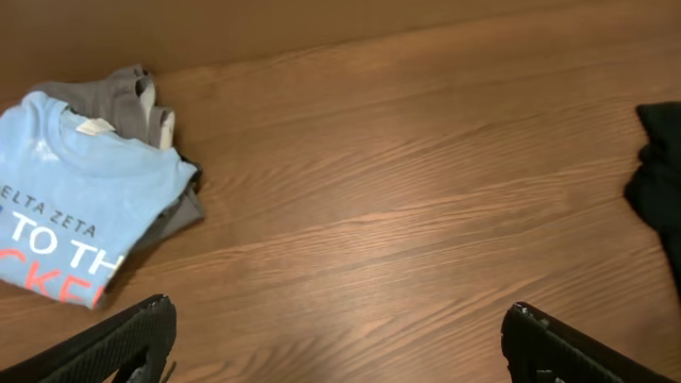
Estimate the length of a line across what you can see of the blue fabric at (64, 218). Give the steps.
Real size ~ 22.0 cm
Edges: (34, 289), (102, 133)
Apparent size = sqrt((102 - 34)**2 + (289 - 133)**2) = 170 px
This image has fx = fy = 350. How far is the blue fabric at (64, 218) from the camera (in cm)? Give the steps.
Depth = focal length * real size / apparent size = 350 * 22.0 / 170 = 45.3 cm
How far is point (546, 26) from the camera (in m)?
0.75
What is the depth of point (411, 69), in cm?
69.1
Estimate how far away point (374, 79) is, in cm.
67.9
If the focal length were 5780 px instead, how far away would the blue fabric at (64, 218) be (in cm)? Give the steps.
Depth = focal length * real size / apparent size = 5780 * 22.0 / 170 = 748.0 cm
